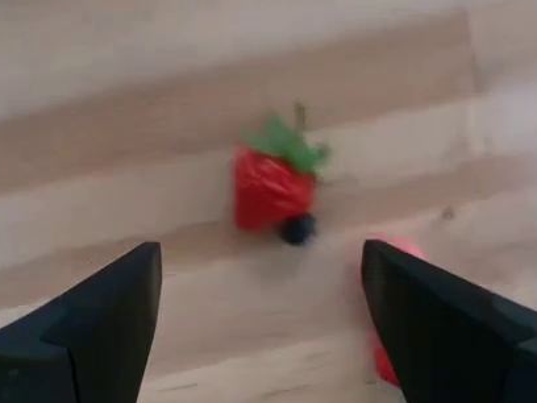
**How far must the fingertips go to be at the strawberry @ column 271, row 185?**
roughly 4.2 cm

